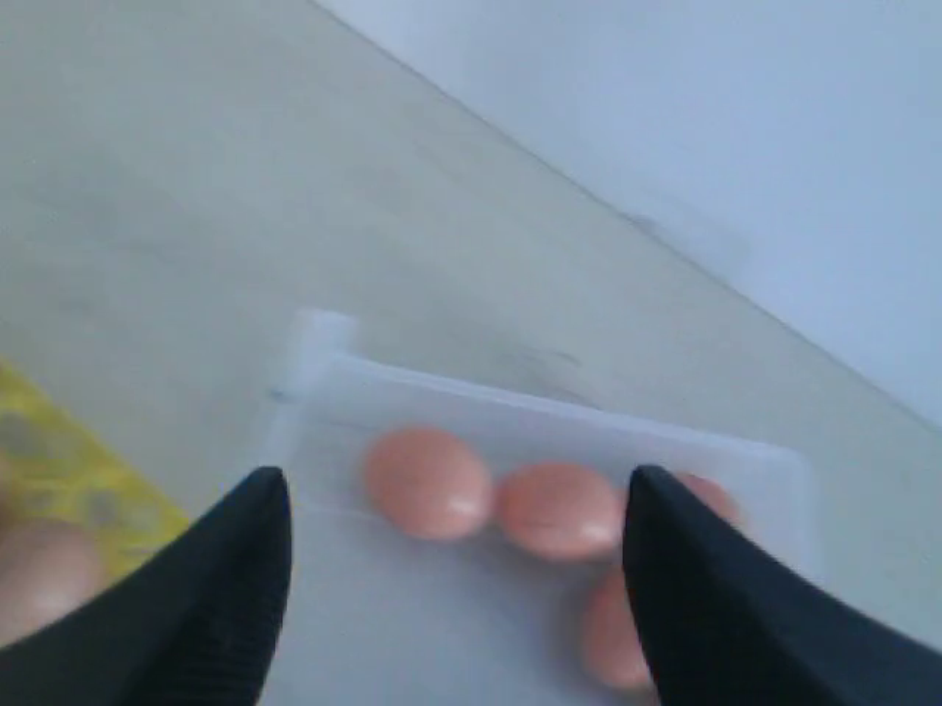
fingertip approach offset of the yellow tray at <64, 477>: 15.0 cm.
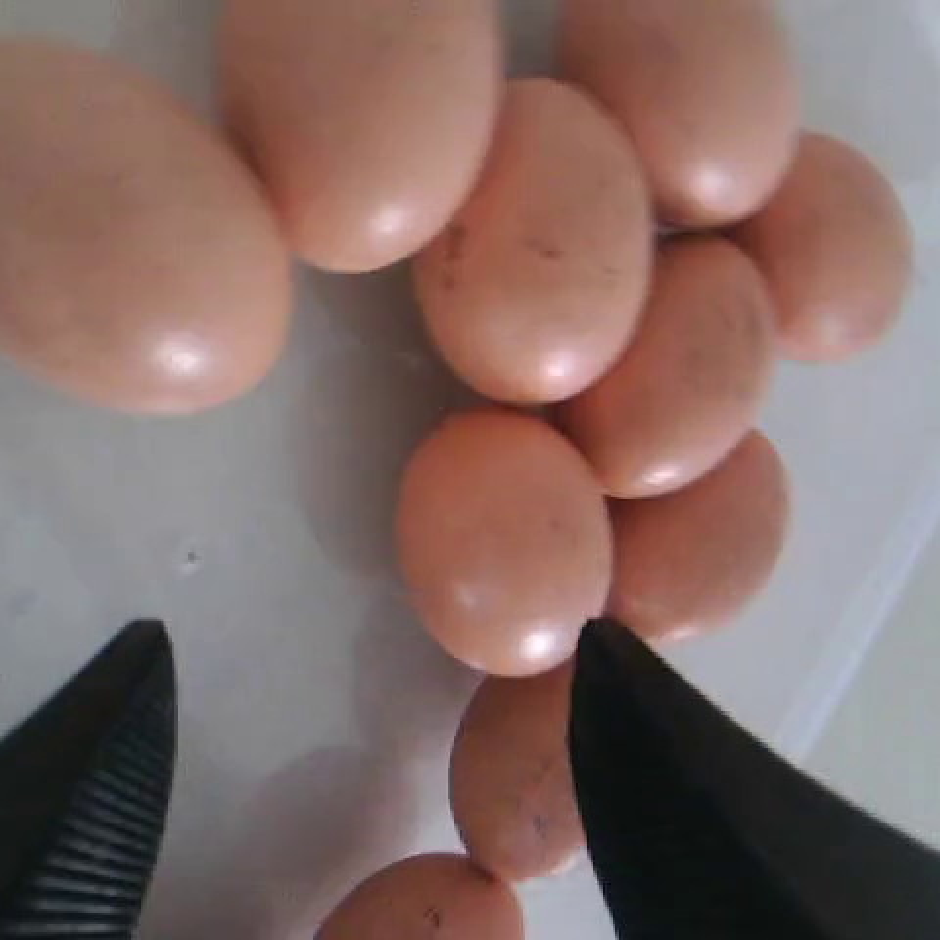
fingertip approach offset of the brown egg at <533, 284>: 5.8 cm.
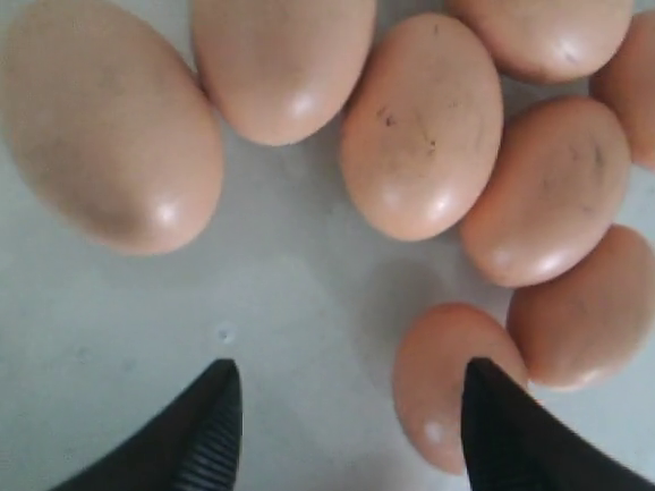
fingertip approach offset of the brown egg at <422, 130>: 3.4 cm.
